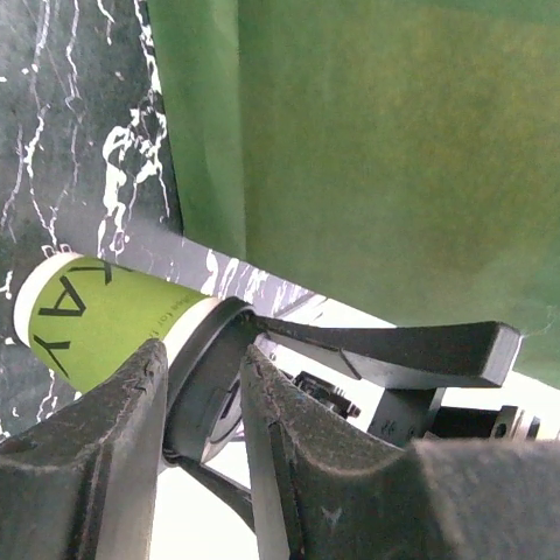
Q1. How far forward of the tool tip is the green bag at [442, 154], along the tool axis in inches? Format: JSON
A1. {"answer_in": 4.0}

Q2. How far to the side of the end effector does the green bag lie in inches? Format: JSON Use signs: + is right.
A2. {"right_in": 4.1}

